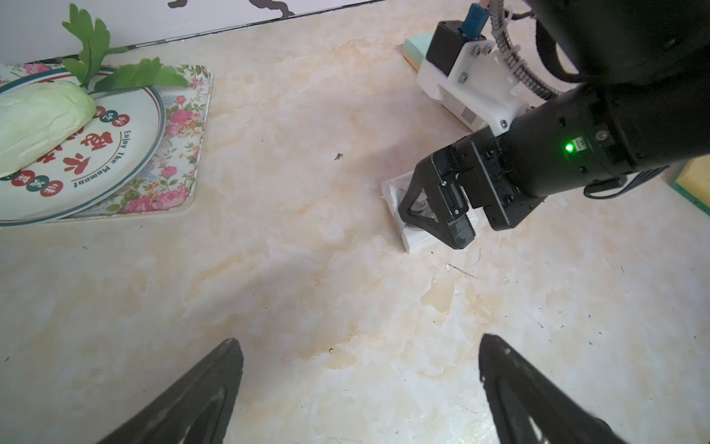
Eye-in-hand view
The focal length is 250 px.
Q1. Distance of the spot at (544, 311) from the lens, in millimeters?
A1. Its depth is about 260 millimeters.

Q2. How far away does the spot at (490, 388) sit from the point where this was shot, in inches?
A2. Maybe 3.5 inches.

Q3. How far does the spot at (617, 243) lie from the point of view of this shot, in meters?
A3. Roughly 0.305 meters from the viewpoint.

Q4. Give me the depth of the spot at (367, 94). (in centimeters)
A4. It's about 37.4 centimeters away.

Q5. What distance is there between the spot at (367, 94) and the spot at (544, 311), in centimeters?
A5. It's about 33.8 centimeters.

